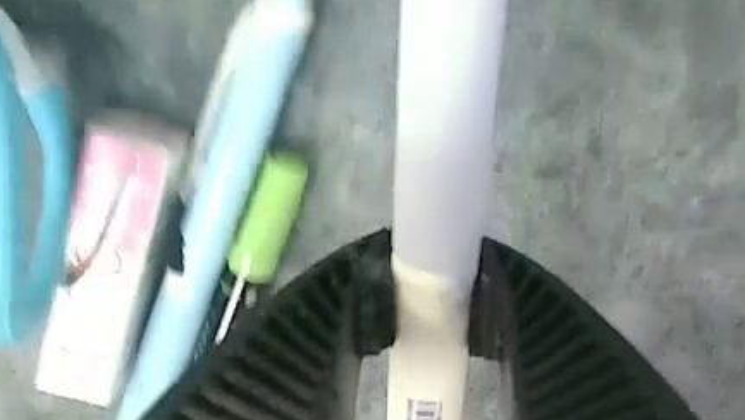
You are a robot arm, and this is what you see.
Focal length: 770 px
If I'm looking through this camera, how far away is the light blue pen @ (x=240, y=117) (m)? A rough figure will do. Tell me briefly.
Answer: It's roughly 0.15 metres from the lens.
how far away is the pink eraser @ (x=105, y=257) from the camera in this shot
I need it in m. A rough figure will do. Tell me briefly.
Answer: That's 0.15 metres.
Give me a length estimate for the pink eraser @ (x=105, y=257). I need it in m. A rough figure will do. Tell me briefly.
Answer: I'd say 0.06 metres.
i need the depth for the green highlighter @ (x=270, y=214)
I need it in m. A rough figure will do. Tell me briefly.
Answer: About 0.16 metres.
